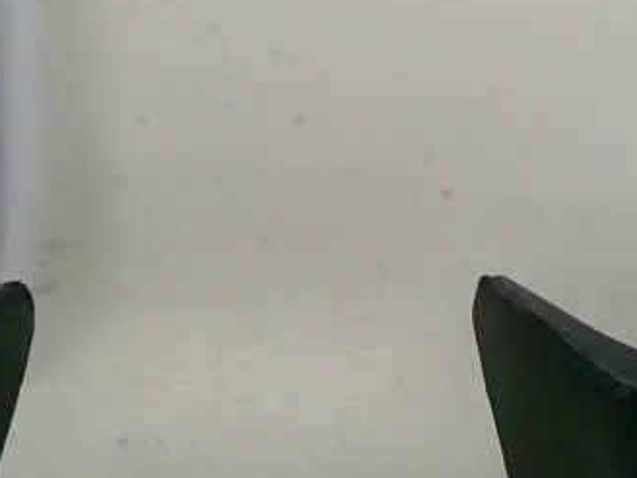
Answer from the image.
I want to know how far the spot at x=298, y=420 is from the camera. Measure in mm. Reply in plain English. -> Around 428 mm.
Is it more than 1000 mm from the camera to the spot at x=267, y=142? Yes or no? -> No
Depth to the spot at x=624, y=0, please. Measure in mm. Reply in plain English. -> 595 mm.
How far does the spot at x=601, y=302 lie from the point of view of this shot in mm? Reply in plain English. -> Looks like 511 mm.
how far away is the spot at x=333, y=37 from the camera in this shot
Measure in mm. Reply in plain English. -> I'd say 500 mm.
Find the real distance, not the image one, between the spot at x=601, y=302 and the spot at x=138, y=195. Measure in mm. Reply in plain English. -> It's about 308 mm.
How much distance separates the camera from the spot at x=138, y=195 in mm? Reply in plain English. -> Depth: 433 mm.
